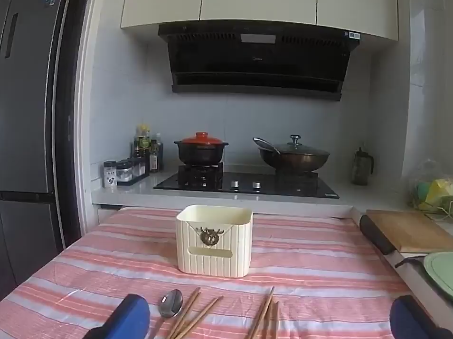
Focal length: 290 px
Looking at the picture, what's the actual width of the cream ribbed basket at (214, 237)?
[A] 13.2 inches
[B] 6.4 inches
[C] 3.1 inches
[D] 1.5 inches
B
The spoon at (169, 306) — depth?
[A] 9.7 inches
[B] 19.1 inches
B
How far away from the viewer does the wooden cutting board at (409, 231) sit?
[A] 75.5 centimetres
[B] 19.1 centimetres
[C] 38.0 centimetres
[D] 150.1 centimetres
A
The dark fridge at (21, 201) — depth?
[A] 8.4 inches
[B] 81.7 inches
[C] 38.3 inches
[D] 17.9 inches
C
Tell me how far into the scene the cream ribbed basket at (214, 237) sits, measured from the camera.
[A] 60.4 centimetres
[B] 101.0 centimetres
A
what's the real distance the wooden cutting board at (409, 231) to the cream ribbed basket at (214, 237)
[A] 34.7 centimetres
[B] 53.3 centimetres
B
